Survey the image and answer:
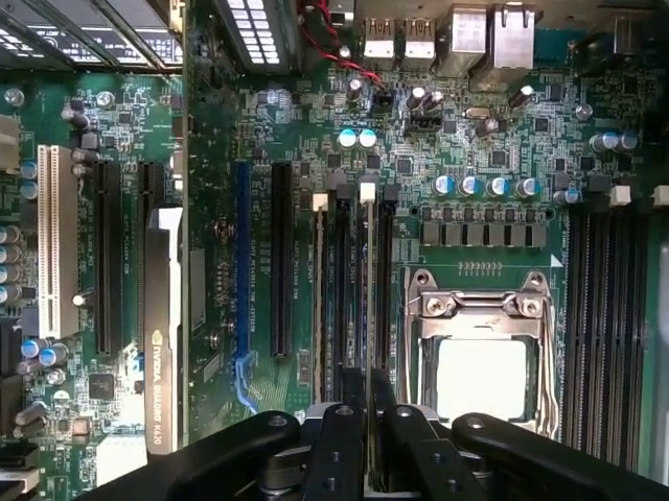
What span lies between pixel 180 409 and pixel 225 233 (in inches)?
2.70

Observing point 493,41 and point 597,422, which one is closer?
point 493,41

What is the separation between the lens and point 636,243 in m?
0.20

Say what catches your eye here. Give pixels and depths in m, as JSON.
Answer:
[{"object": "CPU socket", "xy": [479, 360], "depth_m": 0.195}, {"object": "ram", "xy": [367, 302], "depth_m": 0.190}]

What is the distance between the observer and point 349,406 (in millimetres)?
116

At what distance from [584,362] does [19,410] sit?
0.27m

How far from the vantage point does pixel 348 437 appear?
0.310ft

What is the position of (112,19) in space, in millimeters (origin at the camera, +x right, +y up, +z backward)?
(-81, 86, -148)

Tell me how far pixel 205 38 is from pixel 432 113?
0.11 metres

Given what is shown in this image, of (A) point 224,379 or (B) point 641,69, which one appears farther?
(B) point 641,69

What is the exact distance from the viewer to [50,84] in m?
0.19

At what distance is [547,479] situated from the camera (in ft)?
0.27

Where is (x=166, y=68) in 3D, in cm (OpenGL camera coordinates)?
(-7.8, 8.7, -19.0)

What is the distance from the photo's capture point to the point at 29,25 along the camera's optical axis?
0.15 metres

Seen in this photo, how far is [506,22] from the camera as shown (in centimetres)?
16.6

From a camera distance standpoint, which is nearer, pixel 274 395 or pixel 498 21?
pixel 498 21

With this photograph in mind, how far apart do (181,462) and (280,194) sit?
0.426 ft

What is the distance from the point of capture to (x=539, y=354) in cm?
19.6
